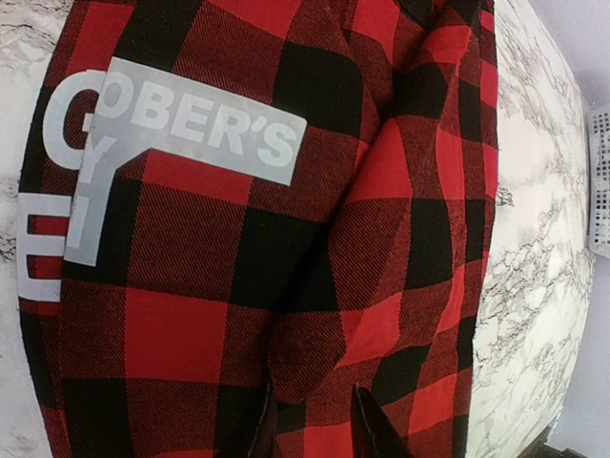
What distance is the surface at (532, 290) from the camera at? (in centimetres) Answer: 29.4 centimetres
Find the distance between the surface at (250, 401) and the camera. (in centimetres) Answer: 12.4 centimetres
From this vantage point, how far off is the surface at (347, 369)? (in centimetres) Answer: 14.2 centimetres
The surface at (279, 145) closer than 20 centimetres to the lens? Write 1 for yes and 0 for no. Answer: 1
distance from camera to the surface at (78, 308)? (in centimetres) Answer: 8.6 centimetres
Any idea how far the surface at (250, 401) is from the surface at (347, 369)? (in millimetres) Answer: 48 millimetres
